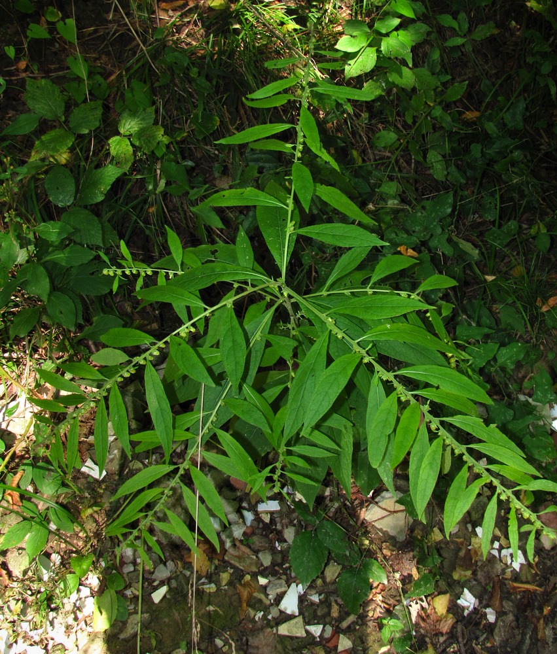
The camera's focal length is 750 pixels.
Input: What's the distance to the white rock fragment @ column 388, row 515 from the camera position? In inches, please.
Output: Depth: 39.9 inches.
Input: The lance-shaped leaf @ column 305, row 386 length? In inches, please.
Output: around 4.3 inches
Input: What gripper opening do I need for the white rock fragment @ column 388, row 515? In inches, please.
Output: Best guess: 1.8 inches.
